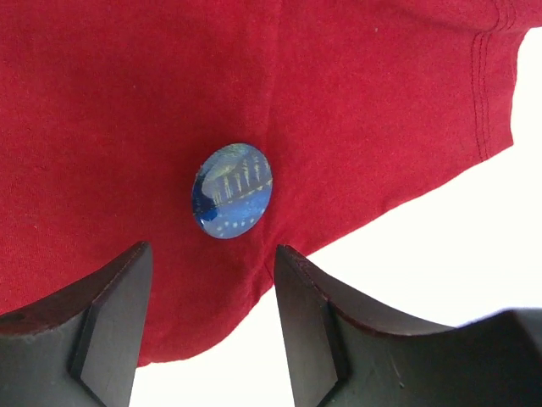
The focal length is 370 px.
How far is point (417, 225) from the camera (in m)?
0.24
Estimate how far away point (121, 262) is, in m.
0.11
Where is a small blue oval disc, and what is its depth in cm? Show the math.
Pixel: (233, 180)
Edges: (205, 230), (258, 150)
Apparent span = √((258 − 205)² + (230 − 150)²) = 96 px
True span ≈ 4.3 cm
Depth = focal length × true span ÷ apparent span = 370 × 4.3 ÷ 96 = 16.6 cm
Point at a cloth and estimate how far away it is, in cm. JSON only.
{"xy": [53, 108], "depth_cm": 13.0}
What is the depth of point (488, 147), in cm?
22.4
